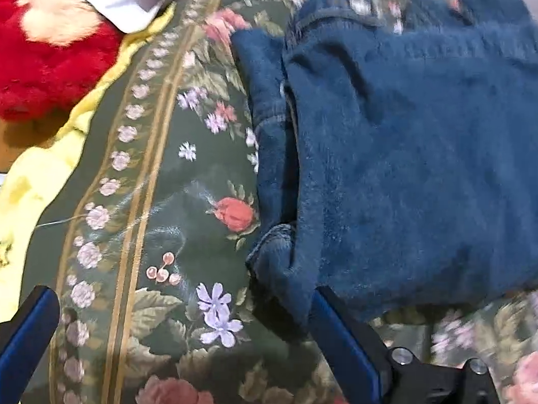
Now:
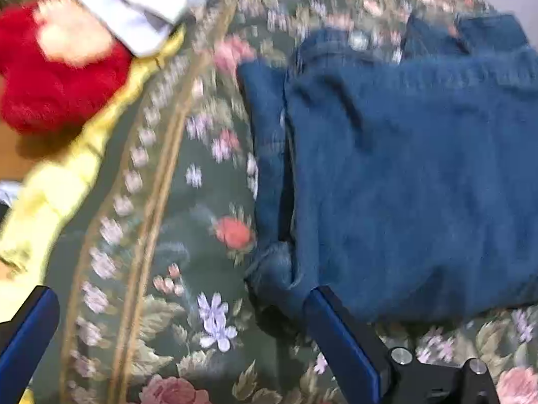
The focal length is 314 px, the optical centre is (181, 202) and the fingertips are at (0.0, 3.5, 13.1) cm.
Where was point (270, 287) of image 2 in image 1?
[271, 275]
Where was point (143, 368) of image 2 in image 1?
[137, 369]
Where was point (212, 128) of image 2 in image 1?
[206, 103]
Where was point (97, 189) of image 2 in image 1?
[81, 170]
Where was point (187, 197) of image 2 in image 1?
[181, 176]
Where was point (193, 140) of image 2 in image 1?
[186, 115]
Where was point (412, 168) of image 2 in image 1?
[424, 141]
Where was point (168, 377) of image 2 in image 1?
[167, 378]
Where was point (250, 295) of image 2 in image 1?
[254, 283]
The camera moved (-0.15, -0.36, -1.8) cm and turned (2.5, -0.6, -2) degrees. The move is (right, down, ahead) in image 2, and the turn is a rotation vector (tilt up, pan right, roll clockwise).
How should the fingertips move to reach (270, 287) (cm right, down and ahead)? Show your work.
Same point in image 1: (271, 275)
Lens distortion: small
With the camera's turn undone = (271, 275) rotated by (-2.5, 0.6, 2) degrees = (273, 293)
Shift in y = 293 - 287 = 6 px, too small to triangulate
Estimated depth ~ 13.8 cm
Right of the camera ~ 4.1 cm
Down from the camera ~ 3.9 cm
Offset = (right, down, depth) - fingertips = (4.1, 3.9, 13.8) - (0.0, 3.5, 13.1) = (4.1, 0.4, 0.7) cm
Between the fingers? maybe
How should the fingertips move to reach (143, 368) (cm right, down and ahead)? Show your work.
Same point in image 1: (137, 369)
Lens distortion: too large to triangulate
Estimated depth ~ 13.9 cm
Right of the camera ~ -1.9 cm
Down from the camera ~ 8.2 cm
Offset = (right, down, depth) - fingertips = (-1.9, 8.2, 13.9) - (0.0, 3.5, 13.1) = (-1.9, 4.7, 0.8) cm
Between the fingers? no
